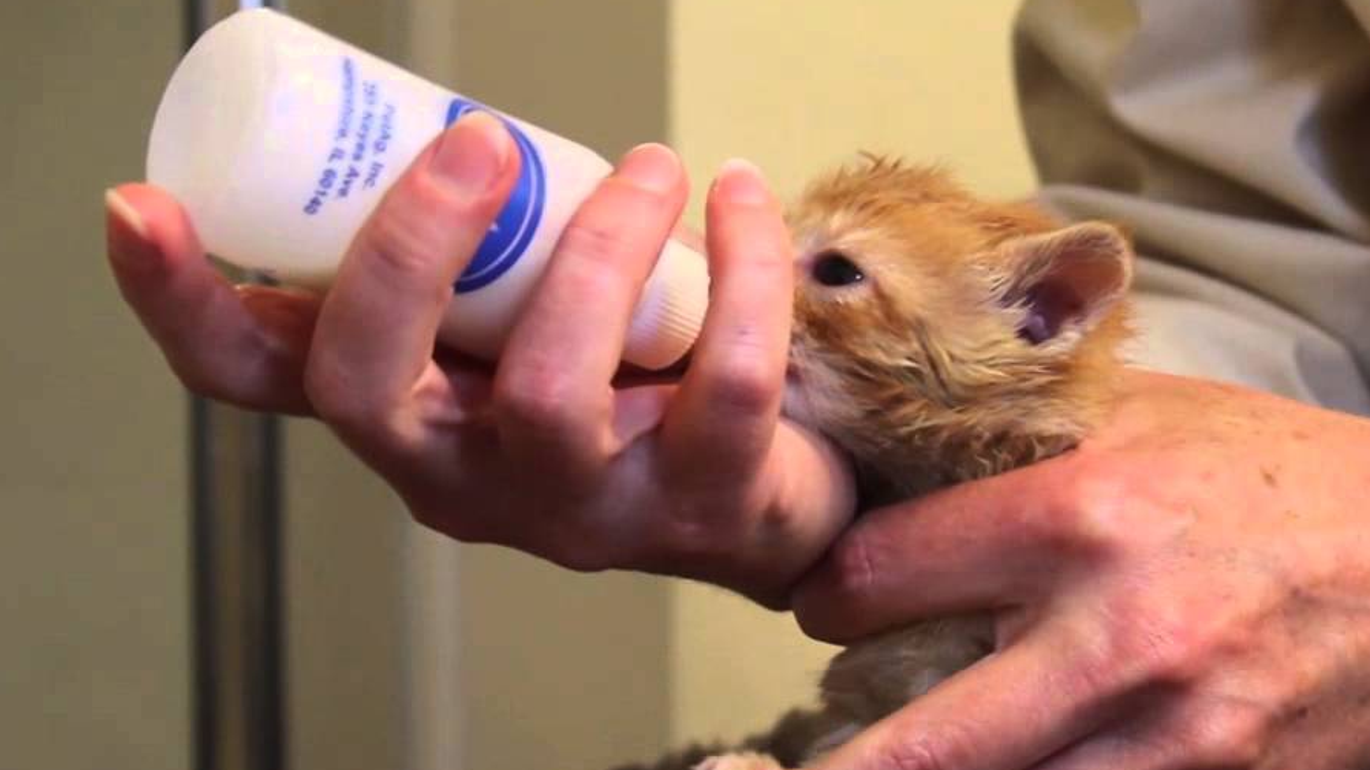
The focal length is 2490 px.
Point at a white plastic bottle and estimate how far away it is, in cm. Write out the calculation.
Position in the image: (337, 159)
Edge pixels: (163, 92), (702, 309)
Apparent size = √((702 - 163)² + (309 - 92)²) = 581 px
Actual size ≈ 9.9 cm
Depth = focal length × actual size / apparent size = 2490 × 9.9 / 581 = 42.4 cm
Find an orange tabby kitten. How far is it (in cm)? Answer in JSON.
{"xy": [954, 408], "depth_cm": 50.9}
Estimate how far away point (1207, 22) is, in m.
0.69
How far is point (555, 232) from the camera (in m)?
0.44
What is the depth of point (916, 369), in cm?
50.6
